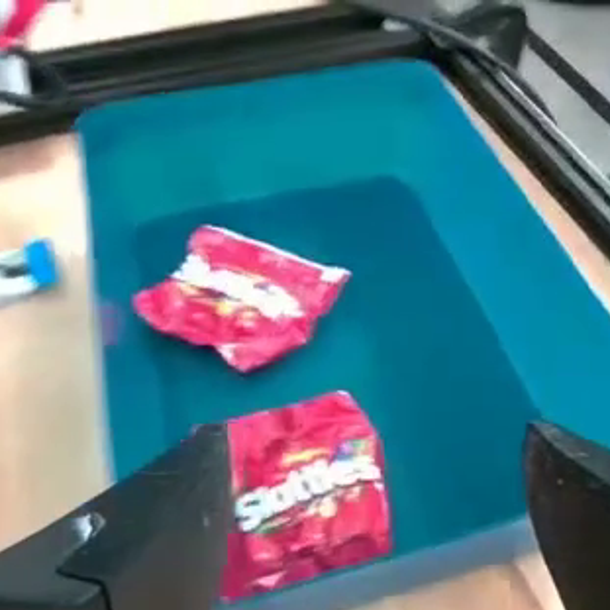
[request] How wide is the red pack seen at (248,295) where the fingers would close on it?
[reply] ~2.8 in.
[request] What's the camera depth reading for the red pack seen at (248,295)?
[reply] ~11.8 in.
